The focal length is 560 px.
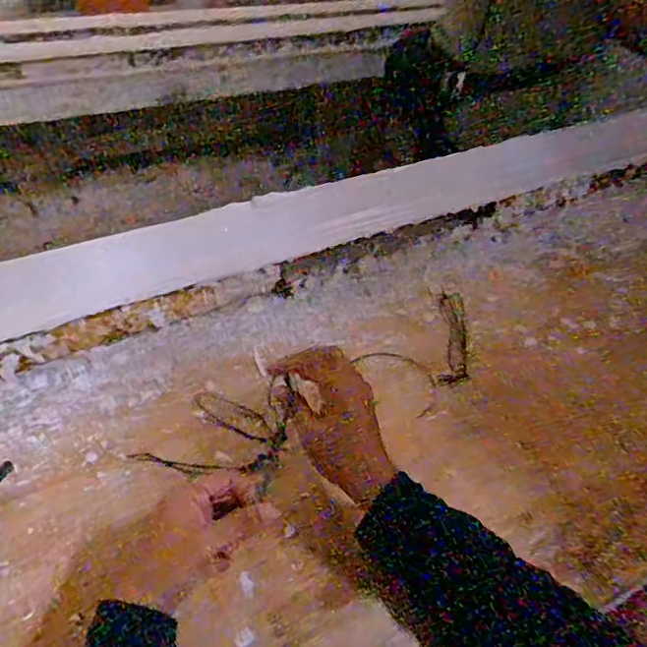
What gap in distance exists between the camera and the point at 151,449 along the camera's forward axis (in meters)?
0.520

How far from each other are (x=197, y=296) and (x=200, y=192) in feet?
2.662

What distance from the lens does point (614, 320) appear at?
64.2 centimetres

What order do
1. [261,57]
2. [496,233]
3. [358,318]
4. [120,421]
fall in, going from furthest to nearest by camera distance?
[261,57] > [496,233] > [358,318] > [120,421]

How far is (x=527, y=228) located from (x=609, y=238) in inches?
5.57

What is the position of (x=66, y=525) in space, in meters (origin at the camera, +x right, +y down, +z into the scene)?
(-0.213, 0.167, 0.465)

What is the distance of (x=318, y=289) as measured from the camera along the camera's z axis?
0.714 metres

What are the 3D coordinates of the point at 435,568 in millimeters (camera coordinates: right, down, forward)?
(86, 188, 431)

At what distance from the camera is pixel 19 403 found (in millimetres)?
554

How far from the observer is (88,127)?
53.27 inches

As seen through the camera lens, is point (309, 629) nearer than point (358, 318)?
Yes

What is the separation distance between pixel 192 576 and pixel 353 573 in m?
0.124

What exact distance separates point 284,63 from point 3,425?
117.7 cm

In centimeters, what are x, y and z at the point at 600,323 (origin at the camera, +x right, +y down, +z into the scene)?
(32.0, -0.1, 64.8)

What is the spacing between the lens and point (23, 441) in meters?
0.523

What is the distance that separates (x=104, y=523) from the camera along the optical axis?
1.529 ft

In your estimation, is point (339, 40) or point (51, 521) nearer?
point (51, 521)

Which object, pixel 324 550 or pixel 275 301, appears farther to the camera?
pixel 275 301

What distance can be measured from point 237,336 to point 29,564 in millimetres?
301

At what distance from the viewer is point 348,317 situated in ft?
2.269

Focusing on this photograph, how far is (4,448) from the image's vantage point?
517 mm

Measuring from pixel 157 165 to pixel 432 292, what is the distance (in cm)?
94.0

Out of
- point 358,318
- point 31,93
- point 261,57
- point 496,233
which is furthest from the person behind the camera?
point 261,57
